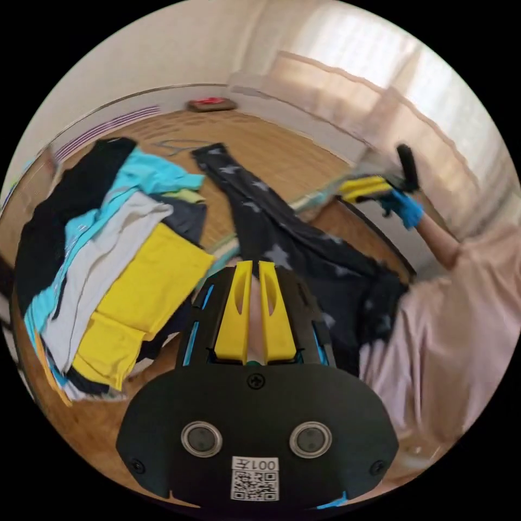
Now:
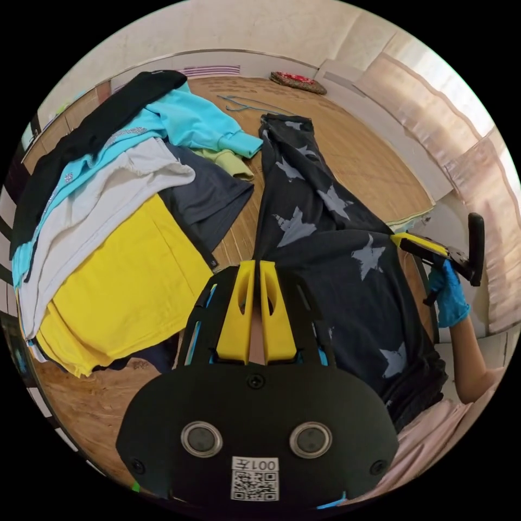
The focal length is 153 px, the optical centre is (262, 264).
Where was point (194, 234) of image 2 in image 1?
[189, 238]
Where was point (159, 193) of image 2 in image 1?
[160, 222]
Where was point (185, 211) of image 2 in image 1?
[177, 228]
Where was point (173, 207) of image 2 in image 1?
[171, 227]
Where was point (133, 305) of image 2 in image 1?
[165, 281]
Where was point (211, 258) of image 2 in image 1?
[199, 246]
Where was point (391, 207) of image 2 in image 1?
[303, 185]
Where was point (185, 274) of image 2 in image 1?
[189, 256]
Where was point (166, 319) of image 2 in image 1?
[186, 280]
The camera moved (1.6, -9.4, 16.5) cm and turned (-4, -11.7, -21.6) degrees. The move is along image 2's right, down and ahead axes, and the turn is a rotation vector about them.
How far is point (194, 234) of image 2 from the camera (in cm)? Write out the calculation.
In image 1: (189, 238)
Lens distortion: too large to triangulate
Depth by eye: about 17.6 cm
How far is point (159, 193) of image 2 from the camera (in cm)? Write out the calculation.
In image 1: (160, 222)
Lens distortion: too large to triangulate
Depth by eye: about 15.6 cm
